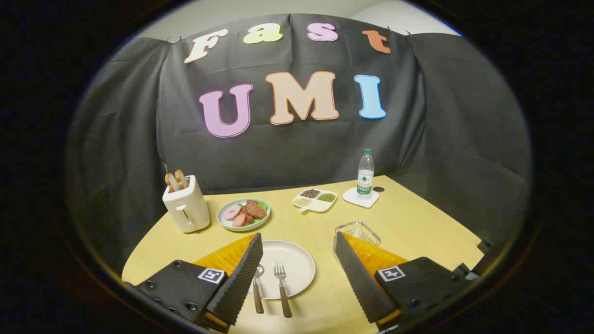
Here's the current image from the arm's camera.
* **closer to viewer the spot at (299,70) vs the spoon:** The spoon
* **the spot at (293,130) / the spot at (262,181) distance:** 14 inches
* **fork (x, y):** (282,283)
* **the white plate @ (295,261) z-depth:** 13 inches
* **farther item, the spot at (322,208) vs the spot at (336,273):** The spot at (322,208)
* **white toaster visible:** YES
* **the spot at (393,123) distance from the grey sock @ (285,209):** No grey sock visible
